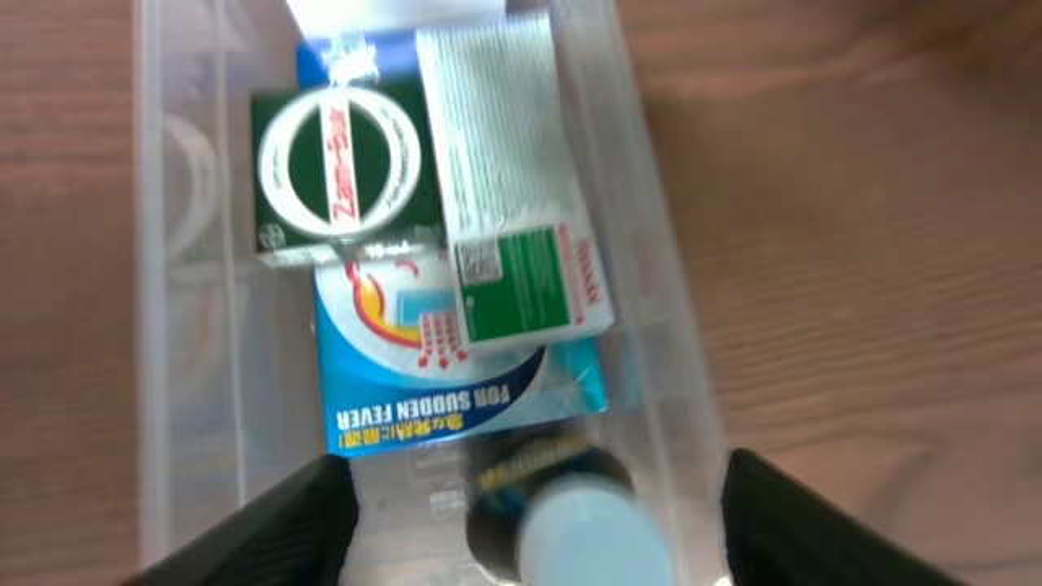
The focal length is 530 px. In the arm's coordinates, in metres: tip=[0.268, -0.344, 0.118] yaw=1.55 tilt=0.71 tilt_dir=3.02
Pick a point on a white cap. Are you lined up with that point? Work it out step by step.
White cap: at (621, 544)
Going straight down, the gripper lands at: (493, 451)
Offset right in the image ~ 0.027 m
Offset up in the image ~ -0.018 m
Image right, in the arm's axes = (cos(yaw), sin(yaw)) = (cos(1.55), sin(1.55)) = (0.021, 1.000)
Image up, in the arm's axes = (-sin(yaw), cos(yaw)) = (-1.000, 0.021)
Move = offset right * image right + offset up * image up = 0.027 * (0.021, 1.000) + (-0.018) * (-1.000, 0.021) = (0.019, 0.027) m
New position = tip + move = (0.268, -0.344) + (0.019, 0.027) = (0.287, -0.317) m
Length of the move = sqrt(0.019**2 + 0.027**2) = 0.033 m
Lined up (within 0.02 m)? 0.033 >= 0.02, so no
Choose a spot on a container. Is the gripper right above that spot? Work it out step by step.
Container: at (230, 433)
Going straight down, the gripper lands at: (493, 451)
Offset right in the image ~ -0.108 m
Offset up in the image ~ 0.006 m
Image right, in the arm's axes = (cos(yaw), sin(yaw)) = (cos(1.55), sin(1.55)) = (0.021, 1.000)
Image up, in the arm's axes = (-sin(yaw), cos(yaw)) = (-1.000, 0.021)
Move = offset right * image right + offset up * image up = -0.108 * (0.021, 1.000) + 0.006 * (-1.000, 0.021) = (-0.008, -0.108) m
New position = tip + move = (0.268, -0.344) + (-0.008, -0.108) = (0.260, -0.452) m
Length of the move = sqrt((-0.008)**2 + (-0.108)**2) = 0.108 m
Lined up (within 0.02 m)? 0.108 >= 0.02, so no
